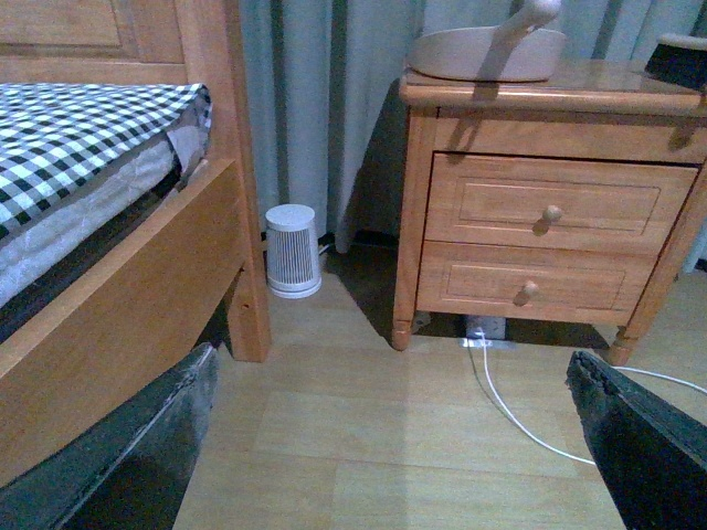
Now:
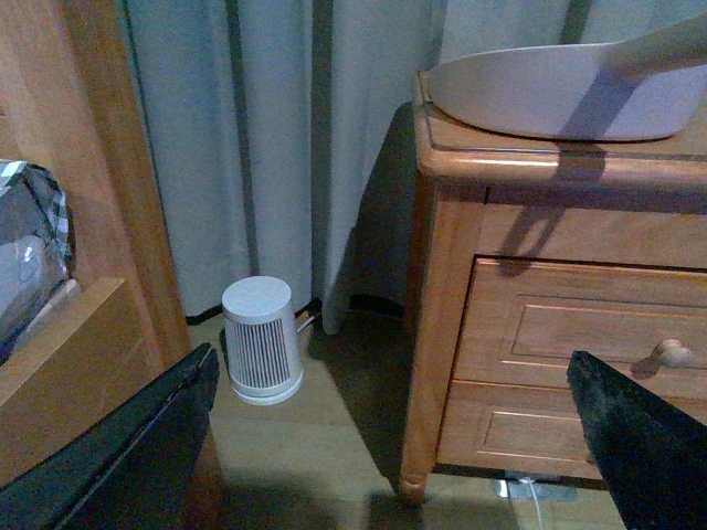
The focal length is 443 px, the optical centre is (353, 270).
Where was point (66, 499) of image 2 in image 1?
on the gripper
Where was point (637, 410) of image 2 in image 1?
on the gripper
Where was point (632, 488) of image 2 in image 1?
on the gripper
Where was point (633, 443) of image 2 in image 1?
on the gripper
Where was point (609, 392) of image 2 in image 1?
on the gripper
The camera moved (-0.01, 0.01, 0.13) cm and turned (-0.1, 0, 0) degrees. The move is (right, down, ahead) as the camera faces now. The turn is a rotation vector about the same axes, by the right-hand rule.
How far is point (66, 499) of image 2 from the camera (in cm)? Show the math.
In image 1: it moves with the camera, so can't triangulate
Depth ≈ 5.9 cm
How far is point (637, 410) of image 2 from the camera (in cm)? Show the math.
In image 1: it moves with the camera, so can't triangulate
Depth ≈ 8.0 cm
